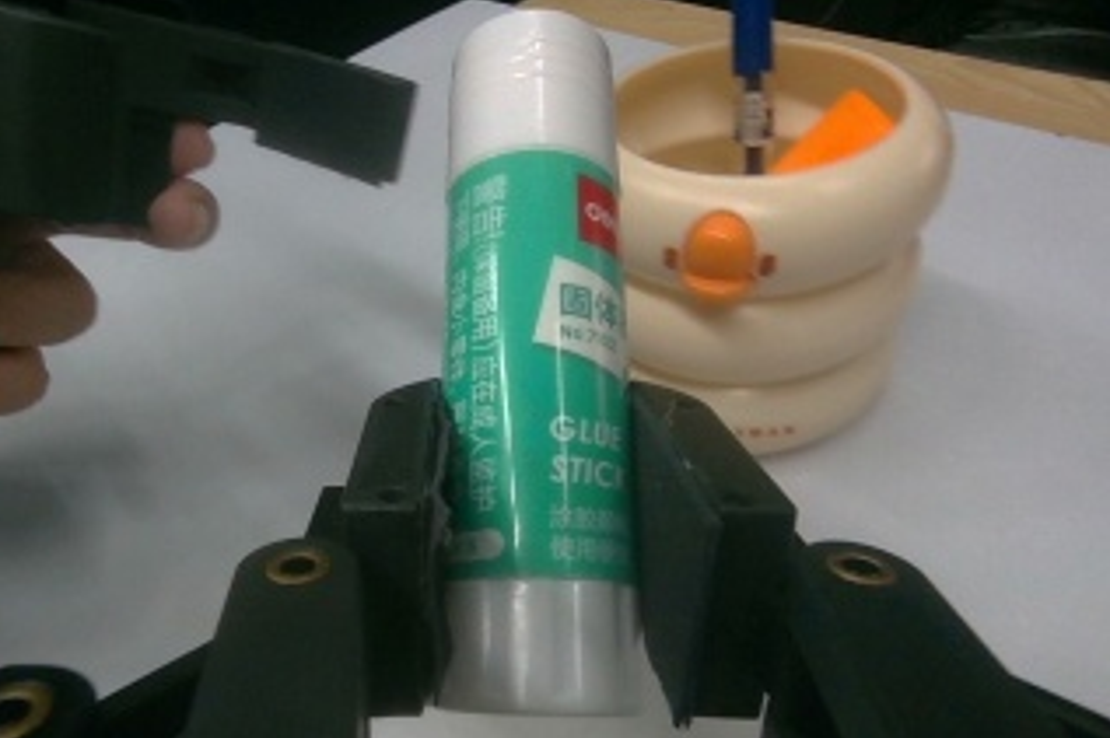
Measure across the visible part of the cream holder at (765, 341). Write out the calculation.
Actual size ≈ 12.3 cm
Edges: (782, 40), (792, 445)
Apparent size = √((792 − 782)² + (445 − 40)²) = 405 px
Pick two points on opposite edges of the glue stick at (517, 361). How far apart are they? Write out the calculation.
Actual size ≈ 2.1 cm
Edges: (446, 360), (624, 364)
Apparent size = √((624 − 446)² + (364 − 360)²) = 178 px
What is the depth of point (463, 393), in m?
0.086
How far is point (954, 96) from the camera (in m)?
0.406
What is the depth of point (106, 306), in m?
0.372
